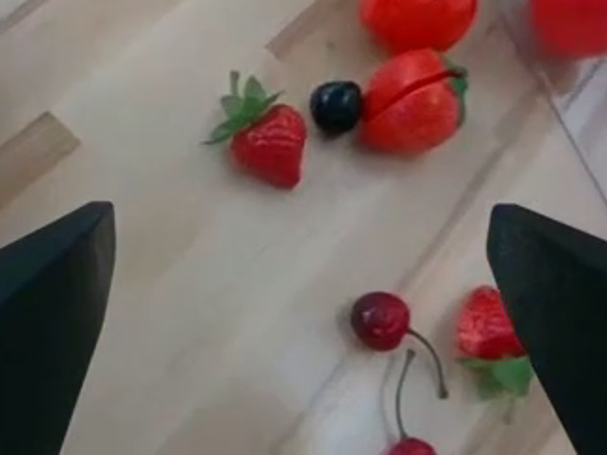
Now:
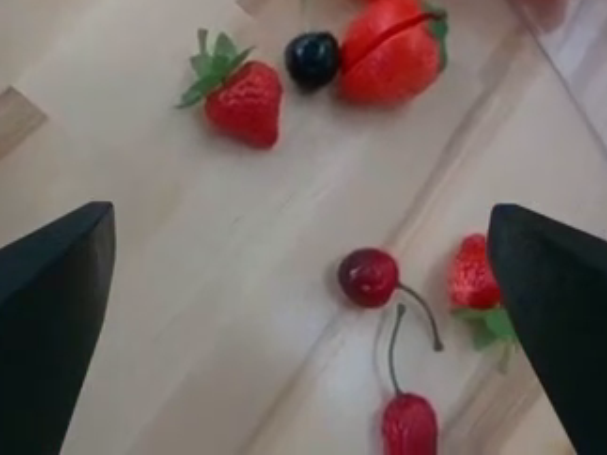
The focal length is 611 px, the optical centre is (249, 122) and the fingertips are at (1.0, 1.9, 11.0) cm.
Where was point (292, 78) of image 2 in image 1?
[316, 122]
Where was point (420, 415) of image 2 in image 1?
out of view
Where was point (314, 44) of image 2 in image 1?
[339, 92]
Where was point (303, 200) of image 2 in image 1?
[320, 241]
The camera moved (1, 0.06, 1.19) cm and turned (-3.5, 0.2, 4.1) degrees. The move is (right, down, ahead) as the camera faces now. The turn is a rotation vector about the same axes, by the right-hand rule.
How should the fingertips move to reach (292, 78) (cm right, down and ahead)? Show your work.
In image 1: (316, 122)
Lens distortion: small
Corrected for the turn = (316, 122) rotated by (3.5, -0.2, -4.1) degrees = (312, 80)
Parallax in x = 312 - 292 = 20 px
Pixels from centre = 312 - 249 = 63 px
Depth = (focal length × move right - pixels from centre × move ahead) / parallax = (611 × 1 - 63 × 1.19) / 20 = (611 - 74.97) / 20 = 536.03 / 20 = 26.8 cm
Right of the camera = (x - centre x) × depth / focal length = (292 - 249) × 26.8 / 611 = 1.9 cm
Down from the camera = (y - centre y) × depth / focal length = (78 - 122) × 26.8 / 611 = -1.9 cm
Offset = (right, down, depth) - fingertips = (1.9, -1.9, 26.8) - (1.0, 1.9, 11.0) = (0.9, -3.8, 15.8) cm
Is that point where the fingertips would close? no
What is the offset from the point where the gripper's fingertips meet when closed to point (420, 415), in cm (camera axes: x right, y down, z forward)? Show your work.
In image 1: out of view, so can't triangulate
Depth by eye ≈ 21.6 cm
Right of the camera = (x - centre x) × depth / focal length = (420 - 249) × 21.6 / 611 = 6.0 cm
Down from the camera = (y - centre y) × depth / focal length = (415 - 122) × 21.6 / 611 = 10.4 cm
Offset = (right, down, depth) - fingertips = (6.0, 10.4, 21.6) - (1.0, 1.9, 11.0) = (5.0, 8.5, 10.6) cm
Is that point where the fingertips would close? no
